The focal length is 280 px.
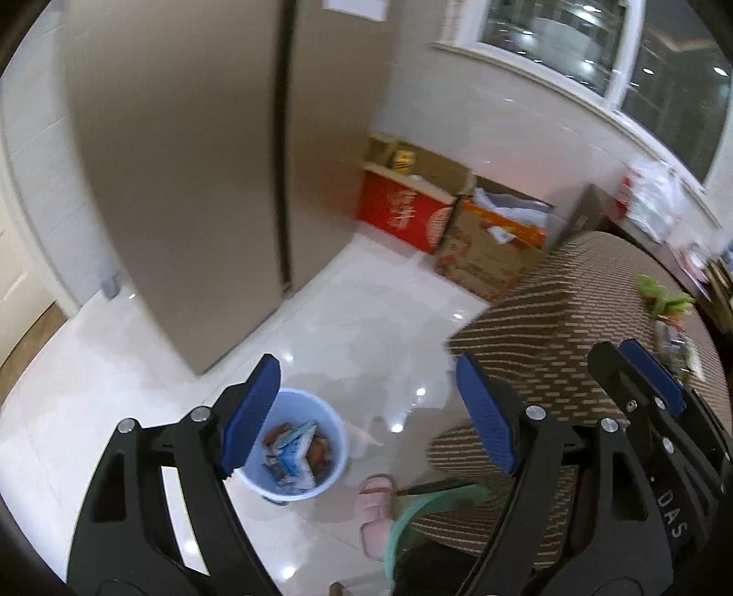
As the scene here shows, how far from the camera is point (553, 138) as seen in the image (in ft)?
2.885

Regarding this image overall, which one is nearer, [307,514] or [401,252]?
[307,514]

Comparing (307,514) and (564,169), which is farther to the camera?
(564,169)

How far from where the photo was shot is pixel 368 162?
47.37 inches

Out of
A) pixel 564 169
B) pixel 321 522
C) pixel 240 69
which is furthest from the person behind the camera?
pixel 564 169

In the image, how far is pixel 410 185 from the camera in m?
1.131

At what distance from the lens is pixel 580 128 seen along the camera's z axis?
782mm

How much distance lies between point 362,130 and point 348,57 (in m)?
0.308

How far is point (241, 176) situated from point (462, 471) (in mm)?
665

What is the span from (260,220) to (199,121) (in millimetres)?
333

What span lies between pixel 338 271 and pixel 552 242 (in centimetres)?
101.1

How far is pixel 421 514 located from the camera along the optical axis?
0.495 m

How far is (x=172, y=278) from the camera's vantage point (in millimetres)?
509

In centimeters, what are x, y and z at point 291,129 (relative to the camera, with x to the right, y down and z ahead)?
(-18.7, -37.2, 59.2)

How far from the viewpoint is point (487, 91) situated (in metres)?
0.917

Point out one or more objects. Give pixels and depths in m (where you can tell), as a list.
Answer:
- pink slipper (376, 514): 0.542 m
- white tile floor (92, 404)
- collected trash (296, 452): 0.576 m
- light blue trash bin (337, 440): 0.533 m
- green-rimmed stool (431, 498): 0.521 m
- tall beige refrigerator (183, 161): 0.400 m

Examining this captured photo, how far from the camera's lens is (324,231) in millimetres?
1019

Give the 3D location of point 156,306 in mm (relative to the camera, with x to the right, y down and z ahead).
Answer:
(-467, 50, 494)
